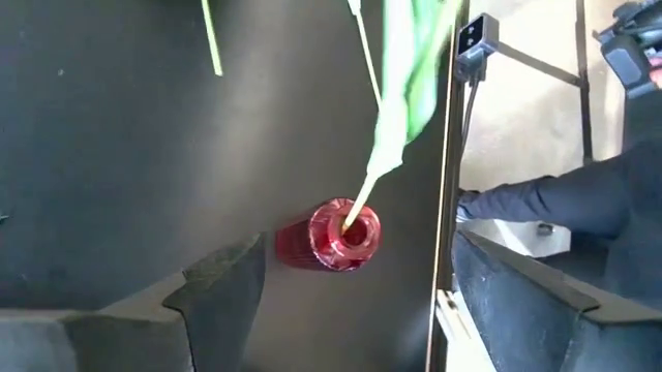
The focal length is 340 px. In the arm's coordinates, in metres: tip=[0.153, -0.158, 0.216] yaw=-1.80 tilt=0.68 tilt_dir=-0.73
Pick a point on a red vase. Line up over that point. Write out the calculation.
Red vase: pixel (313, 247)
Where the gripper would land: (259, 261)
Offset right in the image ≈ 0.018 m
Offset up in the image ≈ 0.007 m
Image right, in the arm's axes = (cos(yaw), sin(yaw)) = (cos(-1.80), sin(-1.80)) = (-0.227, -0.974)
Image up, in the arm's axes = (-sin(yaw), cos(yaw)) = (0.974, -0.227)
Move = offset right · image right + offset up · image up = 0.018 · (-0.227, -0.974) + 0.007 · (0.974, -0.227) = (0.003, -0.019) m
Goal = tip + move = (0.153, -0.158) + (0.003, -0.019) = (0.156, -0.177) m
Distance to move = √(0.003² + (-0.019)²) = 0.019 m
Lined up before moving (within 0.02 m)? 0.019 < 0.02, so yes
